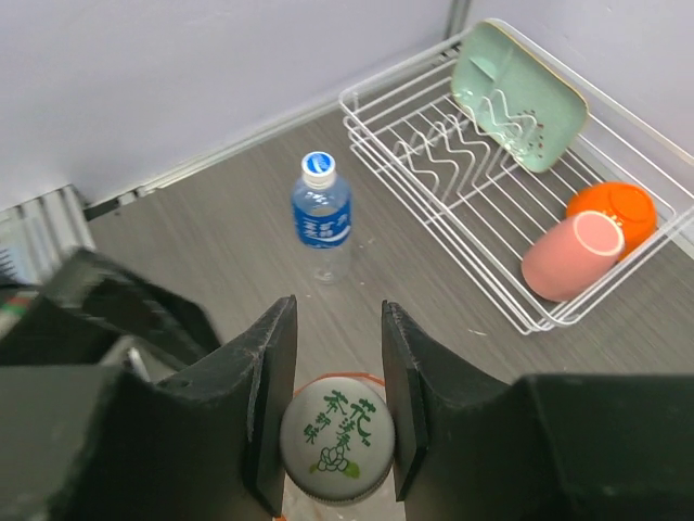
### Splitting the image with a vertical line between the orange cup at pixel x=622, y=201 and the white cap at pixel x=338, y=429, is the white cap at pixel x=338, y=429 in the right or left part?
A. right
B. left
B

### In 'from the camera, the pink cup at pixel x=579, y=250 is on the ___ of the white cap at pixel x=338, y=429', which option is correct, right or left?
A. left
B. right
B

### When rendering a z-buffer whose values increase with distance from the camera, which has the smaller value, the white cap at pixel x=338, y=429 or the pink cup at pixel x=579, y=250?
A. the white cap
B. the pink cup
A

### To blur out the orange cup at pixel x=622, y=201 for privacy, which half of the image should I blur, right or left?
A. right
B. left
A

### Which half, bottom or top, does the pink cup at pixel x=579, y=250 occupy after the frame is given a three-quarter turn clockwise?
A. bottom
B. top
B

